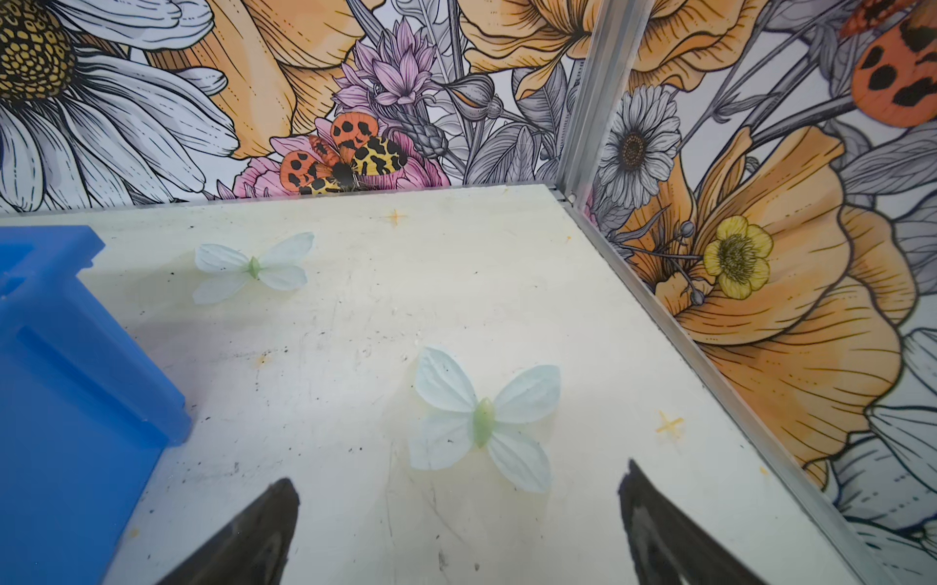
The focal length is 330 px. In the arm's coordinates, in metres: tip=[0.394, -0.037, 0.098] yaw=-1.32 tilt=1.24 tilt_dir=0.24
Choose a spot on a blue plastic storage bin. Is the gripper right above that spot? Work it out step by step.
Blue plastic storage bin: at (92, 409)
Going straight down, the gripper lands at: (449, 558)
Gap right in the image ≈ -0.162 m
Gap up in the image ≈ 0.042 m
Image right, in the arm's axes = (cos(yaw), sin(yaw)) = (cos(-1.32), sin(-1.32)) = (0.248, -0.969)
Image up, in the arm's axes = (-sin(yaw), cos(yaw)) = (0.969, 0.248)
Move = gap right × image right + gap up × image up = -0.162 × (0.248, -0.969) + 0.042 × (0.969, 0.248) = (0.001, 0.167) m
New position = tip + move = (0.394, -0.037) + (0.001, 0.167) = (0.395, 0.130) m
Length of the move = √(0.001² + 0.167²) = 0.167 m
Lined up (within 0.02 m)? 0.167 ≥ 0.02, so no
